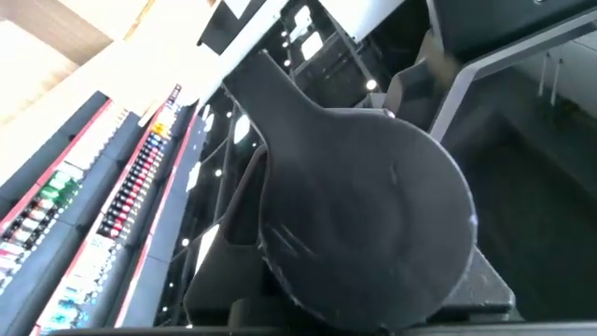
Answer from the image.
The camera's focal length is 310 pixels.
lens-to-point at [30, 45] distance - 827 mm
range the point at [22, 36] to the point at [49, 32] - 80 mm
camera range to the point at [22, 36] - 819 mm
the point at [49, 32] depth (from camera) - 885 mm
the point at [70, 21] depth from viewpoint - 873 mm
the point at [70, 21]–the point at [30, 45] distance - 123 mm
